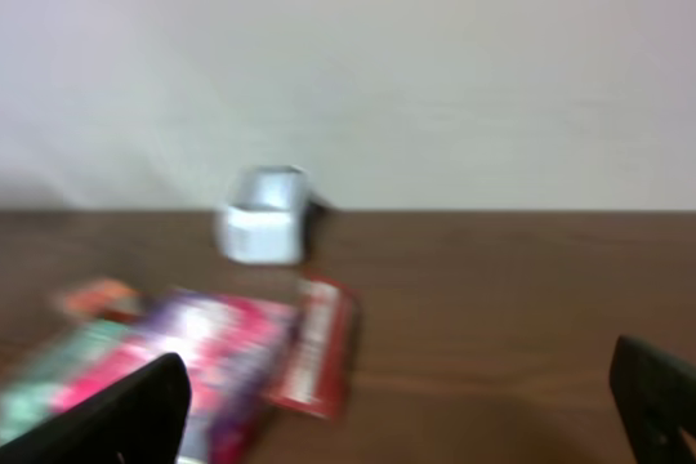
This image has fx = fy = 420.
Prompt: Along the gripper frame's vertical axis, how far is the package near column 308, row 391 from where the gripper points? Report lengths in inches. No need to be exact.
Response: down by 6

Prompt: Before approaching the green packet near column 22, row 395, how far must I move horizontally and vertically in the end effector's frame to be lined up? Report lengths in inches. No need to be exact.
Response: left by 10 and down by 6

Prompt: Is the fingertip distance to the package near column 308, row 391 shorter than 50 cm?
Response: yes

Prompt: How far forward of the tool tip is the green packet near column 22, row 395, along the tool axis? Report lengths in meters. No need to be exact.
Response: 0.13

